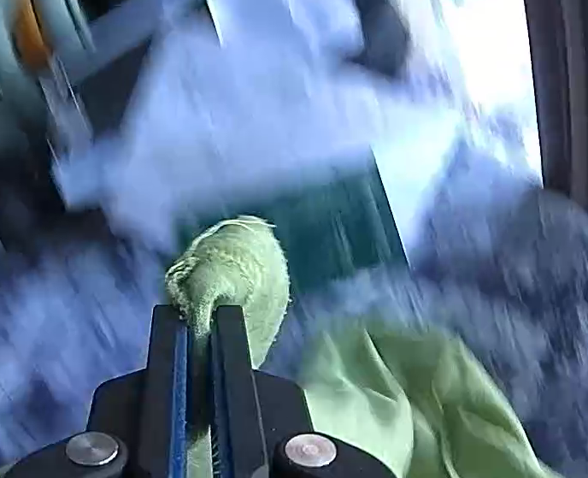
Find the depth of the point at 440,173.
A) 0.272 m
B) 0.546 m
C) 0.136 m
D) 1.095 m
B)
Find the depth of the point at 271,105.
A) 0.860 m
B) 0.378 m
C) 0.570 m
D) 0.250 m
C)
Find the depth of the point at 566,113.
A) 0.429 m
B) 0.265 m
A)
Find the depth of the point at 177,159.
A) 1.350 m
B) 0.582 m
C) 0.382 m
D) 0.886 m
B)
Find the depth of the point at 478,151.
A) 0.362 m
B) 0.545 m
B)
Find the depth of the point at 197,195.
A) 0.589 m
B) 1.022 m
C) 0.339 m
A)
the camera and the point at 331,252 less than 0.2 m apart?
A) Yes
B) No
B)
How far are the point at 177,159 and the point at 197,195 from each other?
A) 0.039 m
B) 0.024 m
A)
